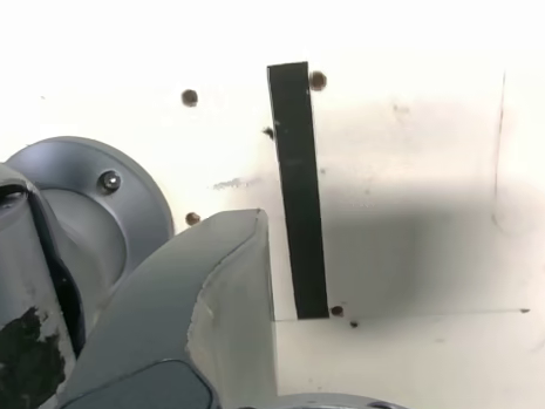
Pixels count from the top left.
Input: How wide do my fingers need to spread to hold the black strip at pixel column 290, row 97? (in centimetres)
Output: 1.9
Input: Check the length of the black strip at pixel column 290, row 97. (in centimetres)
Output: 14.8
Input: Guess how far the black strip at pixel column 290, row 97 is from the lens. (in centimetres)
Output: 22.6
